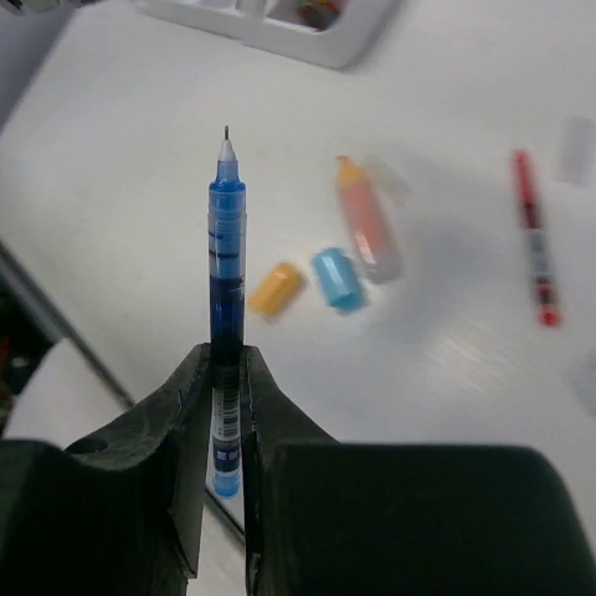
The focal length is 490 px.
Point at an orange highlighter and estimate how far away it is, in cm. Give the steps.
Position in the image: (374, 241)
Edge pixels: (348, 224), (381, 212)
Size in pixels = sqrt((381 - 348)^2 + (224 - 212)^2) = 35 px
Real size: about 2.5 cm
Depth = focal length * real size / size in pixels = 490 * 2.5 / 35 = 35.0 cm
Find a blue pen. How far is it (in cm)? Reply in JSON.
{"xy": [227, 191], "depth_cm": 11.7}
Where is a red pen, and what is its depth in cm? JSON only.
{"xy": [541, 273], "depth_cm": 28.4}
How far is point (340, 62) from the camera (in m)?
0.399
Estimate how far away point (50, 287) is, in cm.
52.7
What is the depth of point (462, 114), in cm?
34.0
